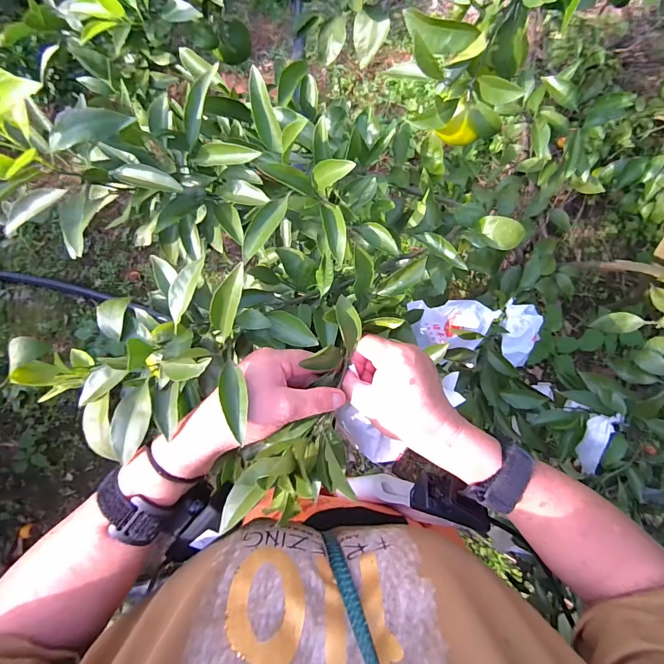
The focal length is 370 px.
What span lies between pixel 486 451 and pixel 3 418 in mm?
1685

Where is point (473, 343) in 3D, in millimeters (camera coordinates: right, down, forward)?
(279, 21, 718)

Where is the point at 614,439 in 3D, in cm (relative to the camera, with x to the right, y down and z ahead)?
(44.4, 16.7, 57.0)

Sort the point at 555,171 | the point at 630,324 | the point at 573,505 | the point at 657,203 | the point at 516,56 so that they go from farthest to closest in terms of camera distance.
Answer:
1. the point at 657,203
2. the point at 555,171
3. the point at 630,324
4. the point at 516,56
5. the point at 573,505

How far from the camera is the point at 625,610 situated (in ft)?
0.827

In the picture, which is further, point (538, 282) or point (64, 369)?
point (538, 282)

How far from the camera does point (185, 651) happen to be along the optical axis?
218 mm

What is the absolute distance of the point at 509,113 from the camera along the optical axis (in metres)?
0.735

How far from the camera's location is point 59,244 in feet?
5.186

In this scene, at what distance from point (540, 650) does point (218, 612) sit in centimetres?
19.5

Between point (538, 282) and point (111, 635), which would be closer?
point (111, 635)

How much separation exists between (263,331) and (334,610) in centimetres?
21.4

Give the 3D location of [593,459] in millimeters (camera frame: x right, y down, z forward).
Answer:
(425, 205, 591)

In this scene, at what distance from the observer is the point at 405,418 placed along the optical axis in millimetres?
301

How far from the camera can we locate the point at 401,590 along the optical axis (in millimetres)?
261

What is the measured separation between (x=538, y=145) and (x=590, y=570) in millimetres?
696

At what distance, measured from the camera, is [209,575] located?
26.3 centimetres

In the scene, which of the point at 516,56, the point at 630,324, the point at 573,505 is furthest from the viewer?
the point at 630,324

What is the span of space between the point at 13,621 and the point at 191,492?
0.122m

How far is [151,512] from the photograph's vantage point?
277mm

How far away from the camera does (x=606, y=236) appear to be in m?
1.340

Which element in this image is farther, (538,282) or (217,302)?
(538,282)

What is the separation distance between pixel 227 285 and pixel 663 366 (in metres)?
0.654
